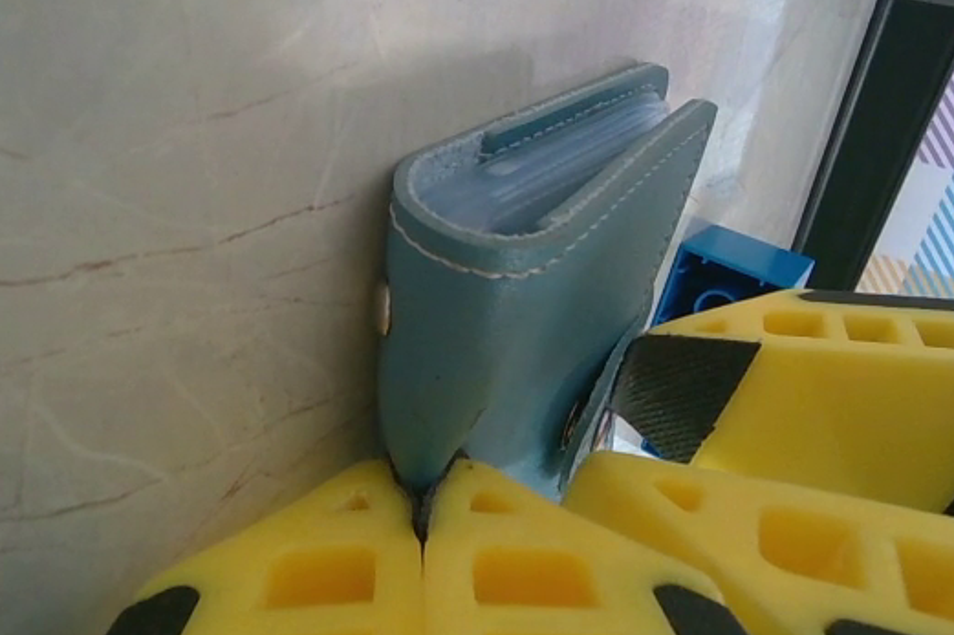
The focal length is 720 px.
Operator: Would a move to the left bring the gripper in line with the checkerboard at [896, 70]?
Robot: No.
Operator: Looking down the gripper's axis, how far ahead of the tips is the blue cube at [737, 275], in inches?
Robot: 4.2 in.
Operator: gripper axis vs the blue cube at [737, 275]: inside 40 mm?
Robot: No.
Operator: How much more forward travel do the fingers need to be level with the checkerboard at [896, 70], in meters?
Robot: 0.303 m.
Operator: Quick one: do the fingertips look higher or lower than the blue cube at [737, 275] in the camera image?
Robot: Lower.
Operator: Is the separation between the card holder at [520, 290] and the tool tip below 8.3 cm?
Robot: Yes.
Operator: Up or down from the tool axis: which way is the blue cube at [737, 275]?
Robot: Down.
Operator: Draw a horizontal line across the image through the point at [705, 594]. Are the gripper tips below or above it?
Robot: Above.
